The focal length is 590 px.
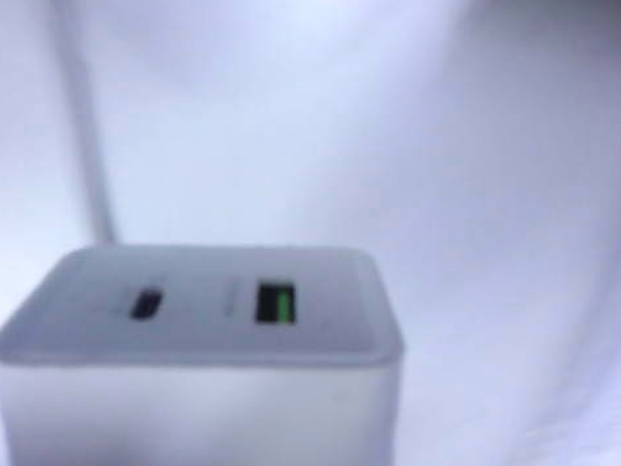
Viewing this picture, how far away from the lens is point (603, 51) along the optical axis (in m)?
0.16

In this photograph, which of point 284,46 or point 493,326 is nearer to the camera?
point 284,46

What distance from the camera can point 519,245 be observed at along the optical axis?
175mm

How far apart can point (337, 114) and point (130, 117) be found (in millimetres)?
57

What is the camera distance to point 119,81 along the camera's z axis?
159mm

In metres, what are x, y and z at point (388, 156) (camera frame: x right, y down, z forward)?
(0.022, -0.021, 0.167)

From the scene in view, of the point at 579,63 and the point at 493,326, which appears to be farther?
the point at 493,326

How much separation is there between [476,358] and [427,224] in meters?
0.05

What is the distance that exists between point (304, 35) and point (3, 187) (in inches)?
3.76

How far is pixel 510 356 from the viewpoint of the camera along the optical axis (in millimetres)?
185

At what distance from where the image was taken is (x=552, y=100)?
0.16m

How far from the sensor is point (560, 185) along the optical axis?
17.0 cm

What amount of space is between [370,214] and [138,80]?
74mm

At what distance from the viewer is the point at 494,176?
16.9 centimetres

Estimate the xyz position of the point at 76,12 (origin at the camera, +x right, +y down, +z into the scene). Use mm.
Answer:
(-61, -57, 153)

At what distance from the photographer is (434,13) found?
0.510 feet

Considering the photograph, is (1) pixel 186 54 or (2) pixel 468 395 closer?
(1) pixel 186 54

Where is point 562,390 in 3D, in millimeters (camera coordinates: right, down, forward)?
(77, 48, 187)

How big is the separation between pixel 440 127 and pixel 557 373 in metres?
0.09

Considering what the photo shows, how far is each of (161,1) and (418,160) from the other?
3.16 inches

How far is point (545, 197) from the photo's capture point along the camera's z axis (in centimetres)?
17.1
